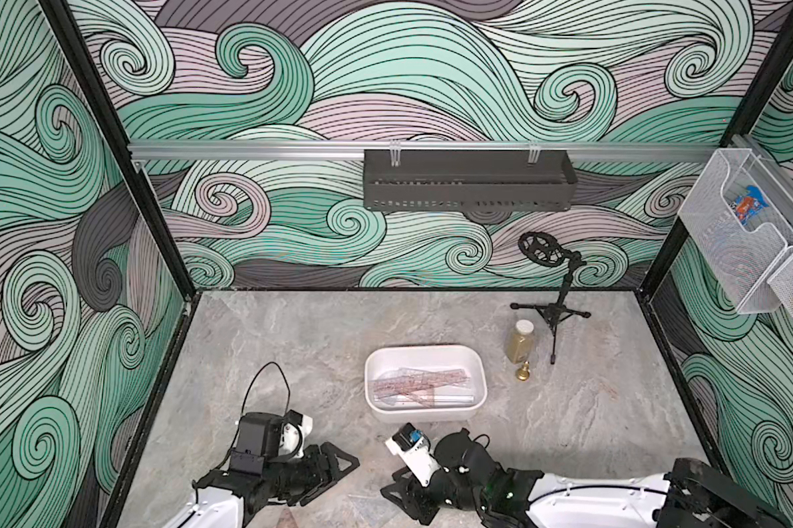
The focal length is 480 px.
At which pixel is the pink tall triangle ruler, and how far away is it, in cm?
(424, 397), 102.6 cm
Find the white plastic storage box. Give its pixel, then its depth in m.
(417, 383), 1.039 m
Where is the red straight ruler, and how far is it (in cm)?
(406, 380), 104.6 cm
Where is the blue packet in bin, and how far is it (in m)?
(753, 200), 0.849 m
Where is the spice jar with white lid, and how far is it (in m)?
(520, 339), 1.032 m
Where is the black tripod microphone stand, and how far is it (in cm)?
(545, 249), 98.5 cm
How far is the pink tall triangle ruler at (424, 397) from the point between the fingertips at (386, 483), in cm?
24.6
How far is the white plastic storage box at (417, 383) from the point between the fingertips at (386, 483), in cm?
26.7
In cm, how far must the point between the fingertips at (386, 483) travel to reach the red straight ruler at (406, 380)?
27.1
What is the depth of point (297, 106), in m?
0.927
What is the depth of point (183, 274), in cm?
121.4
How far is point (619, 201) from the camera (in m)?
1.089
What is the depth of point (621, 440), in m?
0.973
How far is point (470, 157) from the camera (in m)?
0.960
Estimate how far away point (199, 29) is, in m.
0.821
